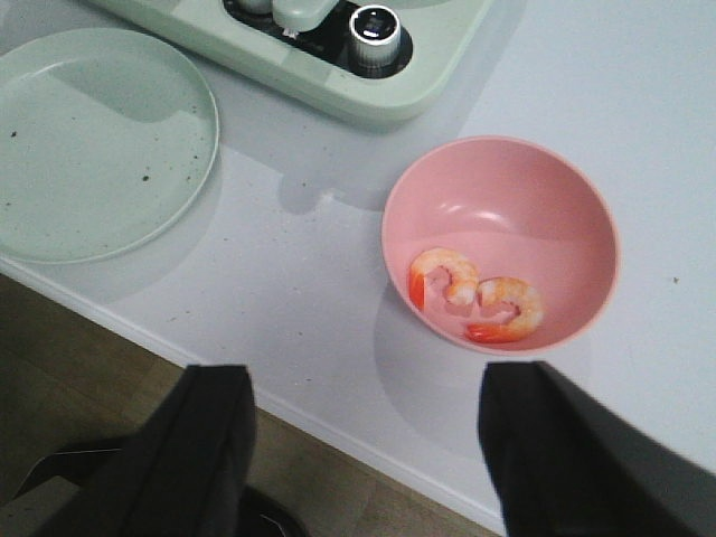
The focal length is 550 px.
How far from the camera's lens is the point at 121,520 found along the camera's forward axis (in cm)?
7.1

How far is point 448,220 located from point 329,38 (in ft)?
0.46

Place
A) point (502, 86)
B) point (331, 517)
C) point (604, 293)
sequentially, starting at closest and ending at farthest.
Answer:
point (604, 293)
point (502, 86)
point (331, 517)

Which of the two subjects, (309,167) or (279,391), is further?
(309,167)

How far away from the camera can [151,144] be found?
38.9 centimetres

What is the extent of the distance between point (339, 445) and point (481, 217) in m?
0.17

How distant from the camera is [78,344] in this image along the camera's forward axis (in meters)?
1.13

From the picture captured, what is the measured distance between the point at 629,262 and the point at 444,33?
7.74 inches

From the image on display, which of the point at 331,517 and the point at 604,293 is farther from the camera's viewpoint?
the point at 331,517

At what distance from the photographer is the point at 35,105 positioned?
399 mm

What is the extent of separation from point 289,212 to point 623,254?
0.23 m

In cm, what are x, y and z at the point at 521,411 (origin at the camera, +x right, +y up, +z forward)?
(2.8, -2.6, 9.4)

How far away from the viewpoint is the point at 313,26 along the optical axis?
0.32 m

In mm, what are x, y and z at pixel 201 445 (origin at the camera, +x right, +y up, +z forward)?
(-24, -29, 86)

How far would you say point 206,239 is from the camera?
0.37 meters

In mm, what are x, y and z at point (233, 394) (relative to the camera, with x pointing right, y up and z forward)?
(-22, -25, 99)

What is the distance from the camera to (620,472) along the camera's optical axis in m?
0.07

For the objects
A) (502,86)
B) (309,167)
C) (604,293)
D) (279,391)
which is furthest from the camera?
(502,86)

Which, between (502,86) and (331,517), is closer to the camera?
(502,86)

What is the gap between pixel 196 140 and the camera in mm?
391

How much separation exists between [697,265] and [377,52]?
256 mm

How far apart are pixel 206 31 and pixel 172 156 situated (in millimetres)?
86

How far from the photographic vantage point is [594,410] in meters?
0.09
